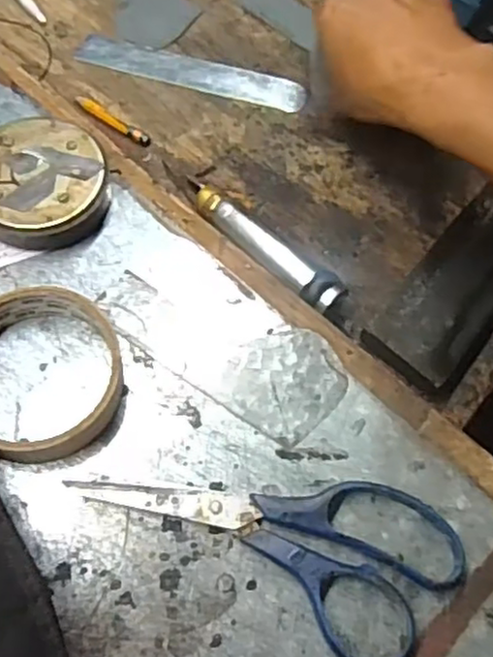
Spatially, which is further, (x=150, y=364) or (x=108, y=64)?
(x=108, y=64)

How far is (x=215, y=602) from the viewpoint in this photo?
0.307 metres

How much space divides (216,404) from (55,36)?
301 millimetres

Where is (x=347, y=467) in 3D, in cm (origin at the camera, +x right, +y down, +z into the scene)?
(4.7, 6.7, 33.5)

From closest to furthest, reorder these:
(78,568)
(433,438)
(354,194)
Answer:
(78,568)
(433,438)
(354,194)

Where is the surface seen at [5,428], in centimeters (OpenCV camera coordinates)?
(-12.0, 5.0, 33.2)

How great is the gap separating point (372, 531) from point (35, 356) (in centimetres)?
18.7

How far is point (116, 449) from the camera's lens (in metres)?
0.332

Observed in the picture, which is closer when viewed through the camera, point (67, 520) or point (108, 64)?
point (67, 520)

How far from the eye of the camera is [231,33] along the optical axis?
49.3 centimetres

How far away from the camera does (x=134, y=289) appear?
368mm

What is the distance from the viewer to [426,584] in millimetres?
308

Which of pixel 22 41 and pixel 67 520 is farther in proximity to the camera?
pixel 22 41

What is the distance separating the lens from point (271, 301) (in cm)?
37.4

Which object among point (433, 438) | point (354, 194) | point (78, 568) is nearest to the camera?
point (78, 568)

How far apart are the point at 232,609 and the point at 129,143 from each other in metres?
0.287

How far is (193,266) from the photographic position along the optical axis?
377mm

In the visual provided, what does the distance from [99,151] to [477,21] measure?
33.9 centimetres

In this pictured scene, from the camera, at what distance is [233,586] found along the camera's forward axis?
31.1cm

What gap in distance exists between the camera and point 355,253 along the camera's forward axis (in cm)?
42.4

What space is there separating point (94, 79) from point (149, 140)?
0.065 m

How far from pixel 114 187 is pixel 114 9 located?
17.8 cm

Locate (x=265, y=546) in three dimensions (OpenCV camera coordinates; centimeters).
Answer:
(0.7, 9.7, 30.9)
